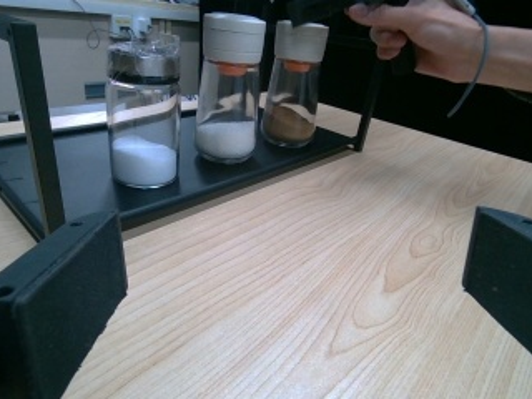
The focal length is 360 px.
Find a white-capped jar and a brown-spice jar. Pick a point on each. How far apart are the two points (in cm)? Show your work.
White-capped jar: at (231, 87), depth: about 36.5 cm
Brown-spice jar: at (290, 85), depth: about 42.9 cm
Offset in the image plane: about 6.8 cm
Depth offset = 42.9 - 36.5 = 6.4 cm
Total distance = sqrt(offset in the image plane^2 + depth offset^2) = sqrt(6.8^2 + 6.4^2) = 9.3 cm
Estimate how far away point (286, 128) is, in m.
0.45
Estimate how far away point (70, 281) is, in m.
0.07
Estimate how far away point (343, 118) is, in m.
0.69
